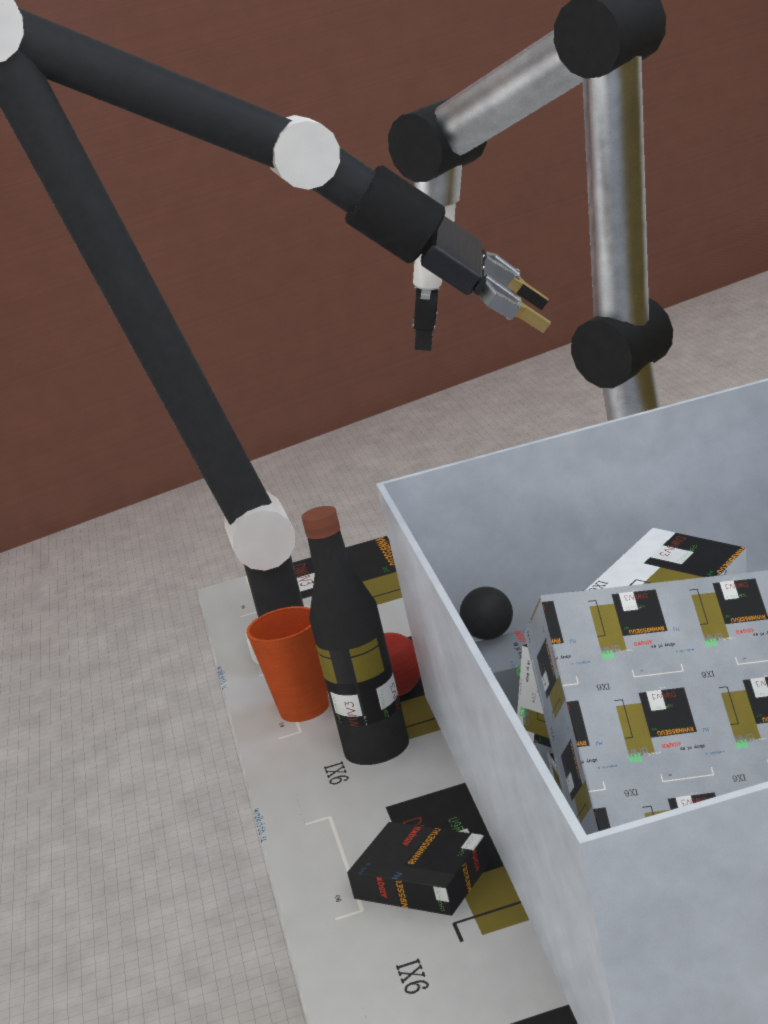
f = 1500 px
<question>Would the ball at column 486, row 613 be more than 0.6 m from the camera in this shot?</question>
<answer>Yes</answer>
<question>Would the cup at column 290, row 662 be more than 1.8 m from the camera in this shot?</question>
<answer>No</answer>
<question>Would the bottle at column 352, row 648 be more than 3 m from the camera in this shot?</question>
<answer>No</answer>
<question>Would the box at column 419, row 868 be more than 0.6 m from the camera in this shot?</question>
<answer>Yes</answer>
